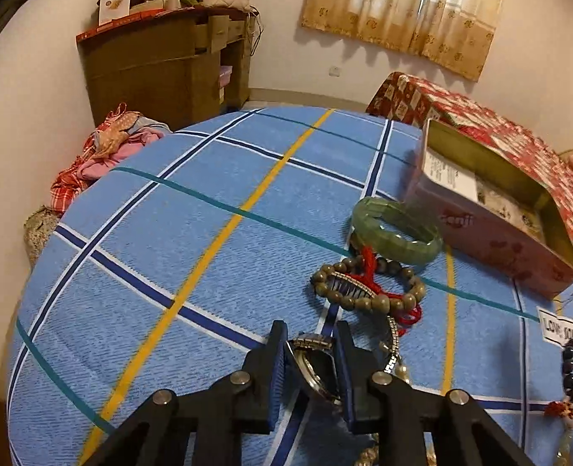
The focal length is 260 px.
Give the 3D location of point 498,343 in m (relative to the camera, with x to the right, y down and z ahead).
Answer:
(0.146, 0.072, 0.121)

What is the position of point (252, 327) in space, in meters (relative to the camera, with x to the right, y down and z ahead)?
(-0.018, 0.047, 0.123)

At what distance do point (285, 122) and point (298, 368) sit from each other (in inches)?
9.89

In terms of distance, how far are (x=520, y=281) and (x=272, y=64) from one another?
214.6 cm

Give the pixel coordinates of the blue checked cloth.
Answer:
(171, 234)

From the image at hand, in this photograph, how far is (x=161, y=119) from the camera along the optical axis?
3.163 feet

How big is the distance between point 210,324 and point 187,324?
12 millimetres

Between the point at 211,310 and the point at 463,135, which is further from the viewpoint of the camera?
the point at 463,135

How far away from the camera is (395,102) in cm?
97.6

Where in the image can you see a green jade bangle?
(398, 229)

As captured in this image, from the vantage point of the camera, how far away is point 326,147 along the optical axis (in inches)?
9.81

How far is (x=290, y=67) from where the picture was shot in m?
1.76

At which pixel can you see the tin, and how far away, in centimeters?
(494, 221), 14.7 centimeters

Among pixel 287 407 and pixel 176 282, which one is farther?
pixel 176 282

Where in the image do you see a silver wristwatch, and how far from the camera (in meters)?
[316, 368], 0.105 meters

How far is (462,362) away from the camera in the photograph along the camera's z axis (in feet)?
0.37

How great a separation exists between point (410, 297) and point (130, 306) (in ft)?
0.50

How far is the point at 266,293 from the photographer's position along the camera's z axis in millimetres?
138

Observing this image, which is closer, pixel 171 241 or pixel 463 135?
pixel 171 241

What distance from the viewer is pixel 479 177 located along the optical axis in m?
0.26

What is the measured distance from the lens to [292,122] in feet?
0.91
